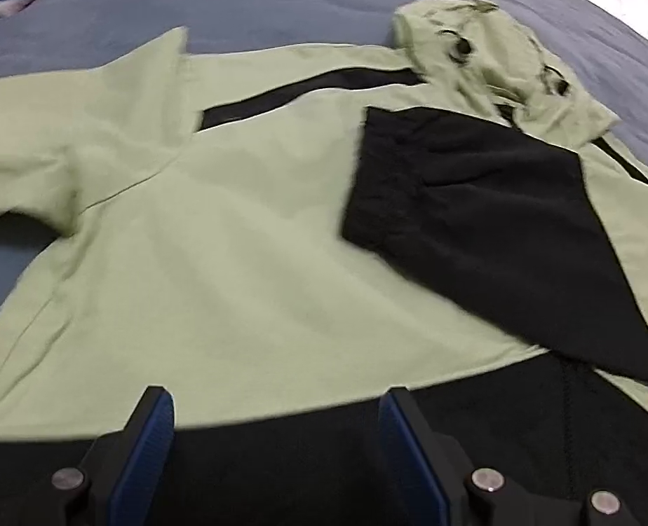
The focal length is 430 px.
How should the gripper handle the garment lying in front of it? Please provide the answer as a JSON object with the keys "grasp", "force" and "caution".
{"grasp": "pinch a fold or edge of the fabric between the two fingers", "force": "gentle but firm enough to prevent slipping", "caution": "lift slowly and avoid snagging the cords"}

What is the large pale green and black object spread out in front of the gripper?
It is a garment that appears to be a jacket.

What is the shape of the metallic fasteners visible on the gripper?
The metallic fasteners are round.

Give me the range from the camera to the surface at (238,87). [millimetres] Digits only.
297

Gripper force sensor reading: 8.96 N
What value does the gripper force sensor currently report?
The gripper force sensor reports 8.96 N.

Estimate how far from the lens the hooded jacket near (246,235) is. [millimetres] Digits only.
203

